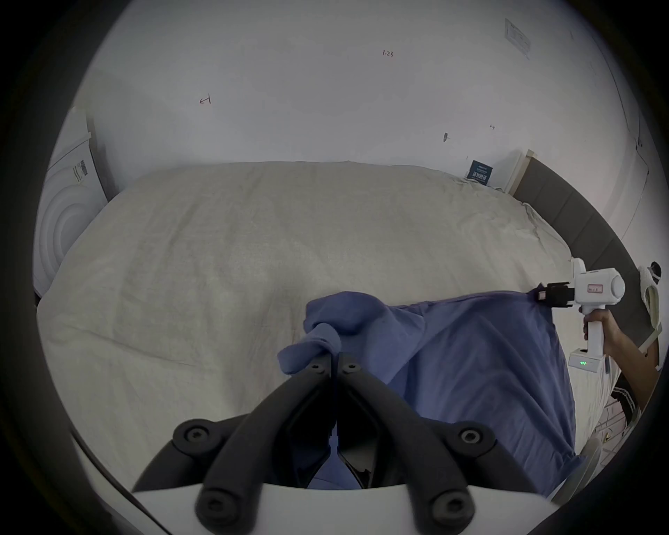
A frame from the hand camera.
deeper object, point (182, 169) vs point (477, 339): point (182, 169)
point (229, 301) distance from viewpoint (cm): 24
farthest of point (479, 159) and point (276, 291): point (479, 159)
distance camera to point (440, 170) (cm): 78
